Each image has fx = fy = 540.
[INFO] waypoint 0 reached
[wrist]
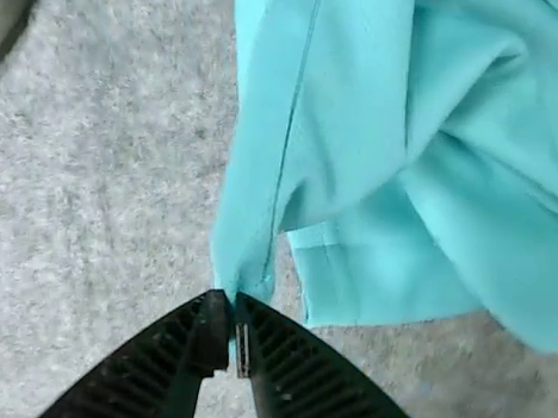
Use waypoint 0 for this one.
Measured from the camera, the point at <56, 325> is 22.8cm away.
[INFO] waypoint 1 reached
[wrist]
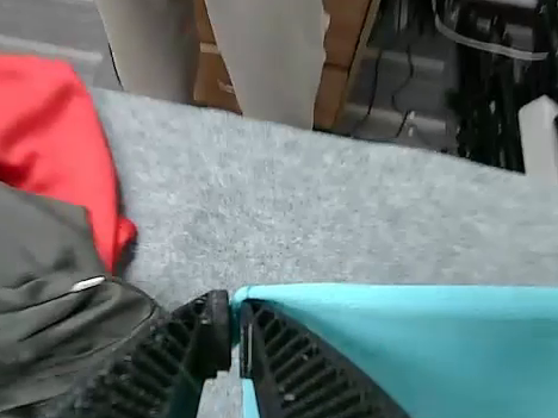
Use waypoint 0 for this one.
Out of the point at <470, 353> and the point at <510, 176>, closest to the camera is the point at <510, 176>.
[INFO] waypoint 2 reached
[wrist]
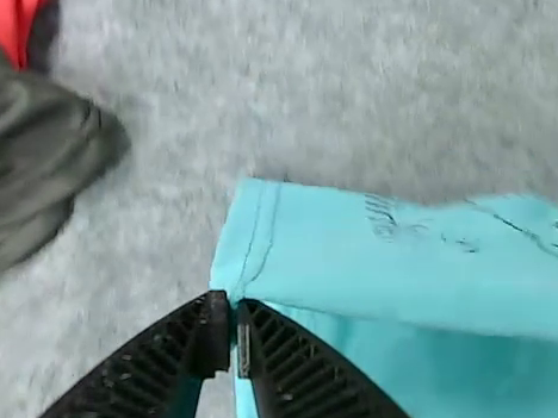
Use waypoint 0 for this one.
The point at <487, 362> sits 24.1cm from the camera.
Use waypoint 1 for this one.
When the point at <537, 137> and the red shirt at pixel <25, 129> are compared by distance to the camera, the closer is the red shirt at pixel <25, 129>.
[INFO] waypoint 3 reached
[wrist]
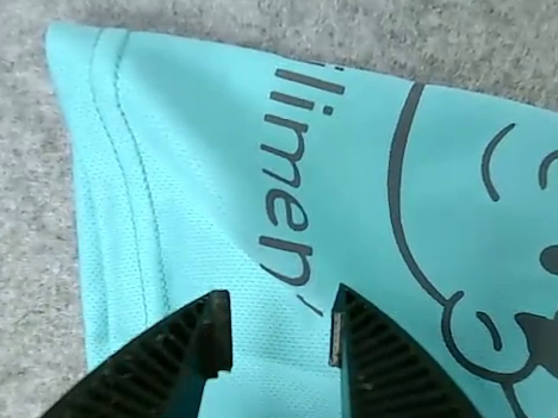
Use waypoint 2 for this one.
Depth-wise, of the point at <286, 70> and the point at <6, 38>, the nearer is the point at <6, 38>.
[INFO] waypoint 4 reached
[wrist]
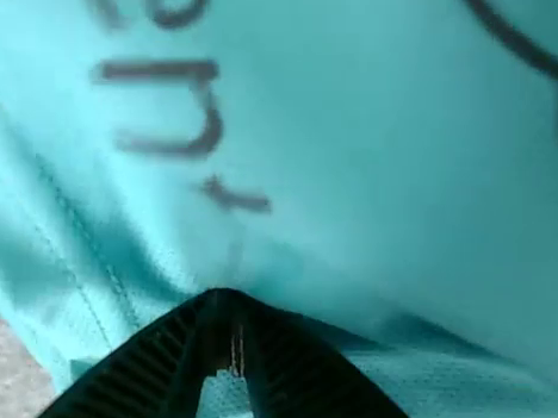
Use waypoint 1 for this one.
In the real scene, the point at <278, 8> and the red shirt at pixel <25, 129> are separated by 33.7cm, point to point.
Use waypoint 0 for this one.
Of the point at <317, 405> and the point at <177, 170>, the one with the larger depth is the point at <177, 170>.
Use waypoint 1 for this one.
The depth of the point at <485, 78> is 130.8cm.
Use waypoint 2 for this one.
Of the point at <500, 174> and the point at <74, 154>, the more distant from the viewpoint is the point at <500, 174>.
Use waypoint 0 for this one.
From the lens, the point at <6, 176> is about 20.6cm away.
